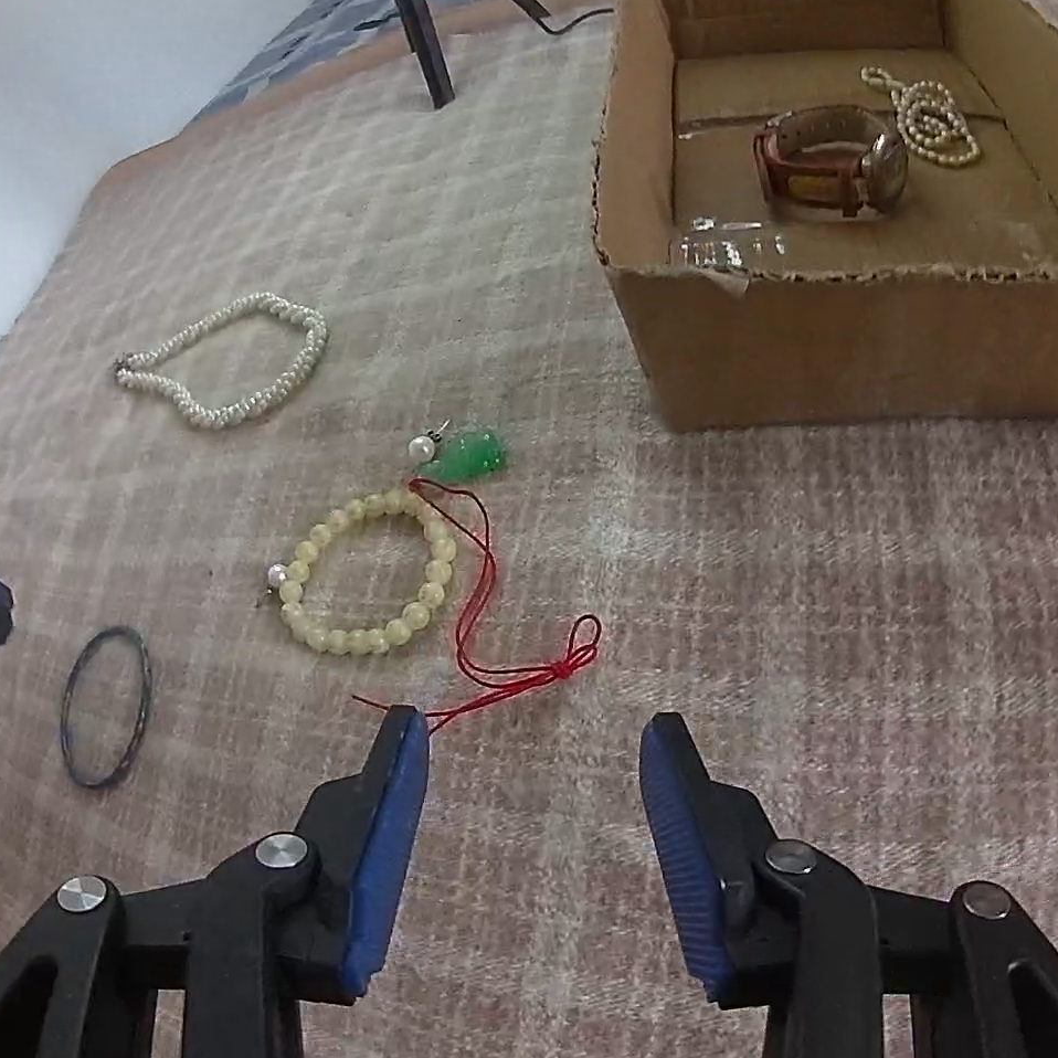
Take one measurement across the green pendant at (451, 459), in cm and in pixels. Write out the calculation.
Real size ≈ 3.1 cm
Endpoints: (417, 468), (505, 446)
Size in the image = sqrt((505 - 417)^2 + (468 - 446)^2) = 91 px
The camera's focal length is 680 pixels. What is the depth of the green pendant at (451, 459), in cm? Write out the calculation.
Distance = focal length * real size / size in the image = 680 * 3.1 / 91 = 23.2 cm
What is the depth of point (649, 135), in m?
0.219
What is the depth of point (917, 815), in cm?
12.8
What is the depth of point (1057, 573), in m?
0.135
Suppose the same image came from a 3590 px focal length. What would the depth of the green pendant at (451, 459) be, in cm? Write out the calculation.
Distance = focal length * real size / size in the image = 3590 * 3.1 / 91 = 122.3 cm
